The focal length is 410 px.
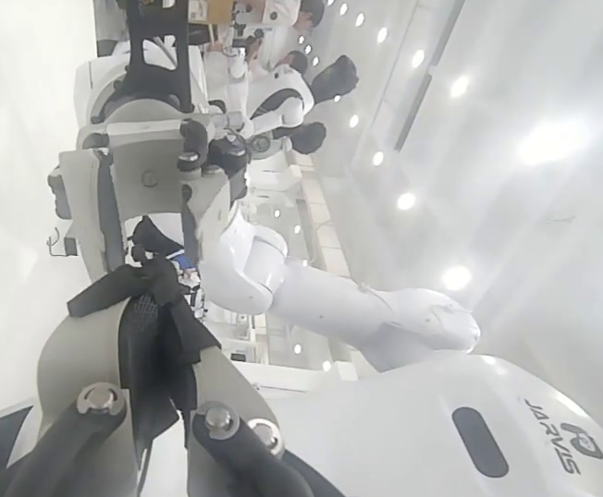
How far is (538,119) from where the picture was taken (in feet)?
16.052

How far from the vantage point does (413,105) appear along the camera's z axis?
626.0 cm

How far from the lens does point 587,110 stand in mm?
4562

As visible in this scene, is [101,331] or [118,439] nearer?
[118,439]

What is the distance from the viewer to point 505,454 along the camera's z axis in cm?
41.2

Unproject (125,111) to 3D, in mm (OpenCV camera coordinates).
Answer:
(-93, -72, 212)

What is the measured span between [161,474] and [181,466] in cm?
2.2

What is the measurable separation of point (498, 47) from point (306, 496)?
590.2cm

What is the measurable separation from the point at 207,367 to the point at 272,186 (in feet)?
21.562

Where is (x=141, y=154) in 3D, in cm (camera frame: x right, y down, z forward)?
(-7.5, -4.4, 18.7)

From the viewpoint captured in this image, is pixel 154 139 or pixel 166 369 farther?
pixel 154 139

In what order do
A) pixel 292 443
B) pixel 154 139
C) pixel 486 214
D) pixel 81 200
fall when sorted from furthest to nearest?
pixel 486 214 → pixel 292 443 → pixel 154 139 → pixel 81 200

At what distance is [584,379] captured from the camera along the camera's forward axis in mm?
4218

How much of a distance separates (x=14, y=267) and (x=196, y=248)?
0.349m

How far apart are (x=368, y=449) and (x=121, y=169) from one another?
36.9 cm

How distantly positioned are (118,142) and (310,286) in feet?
1.379

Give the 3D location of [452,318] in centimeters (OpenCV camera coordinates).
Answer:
(18.5, 10.0, 62.9)

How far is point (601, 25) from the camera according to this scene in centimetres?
457.1

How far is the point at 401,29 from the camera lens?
21.192ft

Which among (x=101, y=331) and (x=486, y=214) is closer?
(x=101, y=331)

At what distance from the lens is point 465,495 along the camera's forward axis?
0.390m

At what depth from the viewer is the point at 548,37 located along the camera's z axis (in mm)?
4917

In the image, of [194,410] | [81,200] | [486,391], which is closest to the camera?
[194,410]
